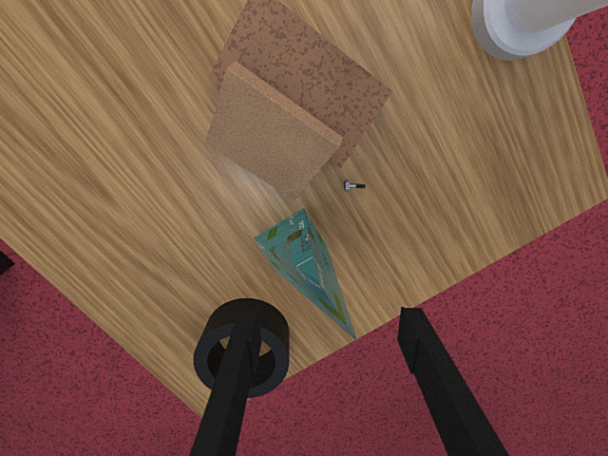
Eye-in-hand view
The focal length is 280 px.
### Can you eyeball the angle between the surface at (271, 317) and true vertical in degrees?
0 degrees.

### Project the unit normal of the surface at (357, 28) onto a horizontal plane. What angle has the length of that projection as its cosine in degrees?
90 degrees.

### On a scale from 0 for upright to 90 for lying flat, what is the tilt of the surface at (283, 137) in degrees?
54 degrees.

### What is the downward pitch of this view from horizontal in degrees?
72 degrees.

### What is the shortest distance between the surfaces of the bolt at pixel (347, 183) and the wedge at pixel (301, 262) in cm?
4.7cm.

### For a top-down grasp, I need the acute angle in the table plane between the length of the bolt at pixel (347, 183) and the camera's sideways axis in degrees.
3 degrees.

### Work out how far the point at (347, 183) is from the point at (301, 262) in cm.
13.4cm.

